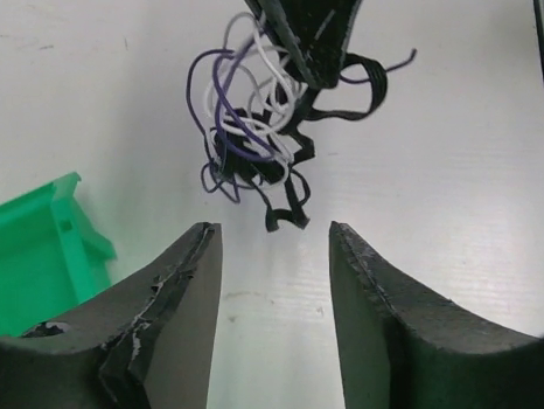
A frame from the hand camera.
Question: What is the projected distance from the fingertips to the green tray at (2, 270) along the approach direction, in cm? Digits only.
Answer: 9.6

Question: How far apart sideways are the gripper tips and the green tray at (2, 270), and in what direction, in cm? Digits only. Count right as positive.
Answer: -19.9

